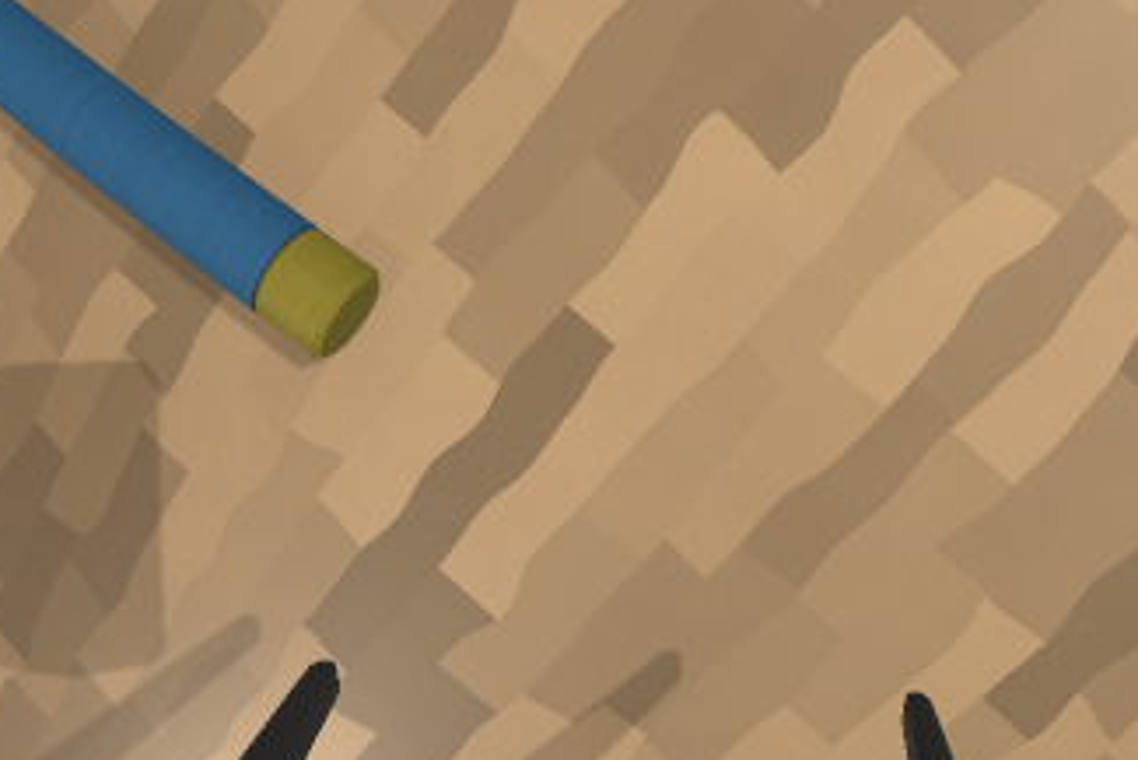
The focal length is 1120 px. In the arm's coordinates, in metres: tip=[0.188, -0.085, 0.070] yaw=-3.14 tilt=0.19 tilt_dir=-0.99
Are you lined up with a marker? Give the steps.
Marker: at (138, 155)
Spot straight below the gripper: (689, 540)
Error right in the picture ≈ -0.082 m
Error up in the picture ≈ 0.056 m
Picture right, in the arm's axes = (cos(yaw), sin(yaw)) = (cos(-3.14), sin(-3.14)) = (-1.000, -0.002)
Picture up, in the arm's axes = (-sin(yaw), cos(yaw)) = (0.002, -1.000)
Move = error right × picture right + error up × picture up = -0.082 × (-1.000, -0.002) + 0.056 × (0.002, -1.000) = (0.082, -0.056) m
Goal = tip + move = (0.188, -0.085) + (0.082, -0.056) = (0.270, -0.141) m
Distance to move = √(0.082² + (-0.056)²) = 0.099 m
Lined up (within 0.02 m)? 0.099 ≥ 0.02, so no
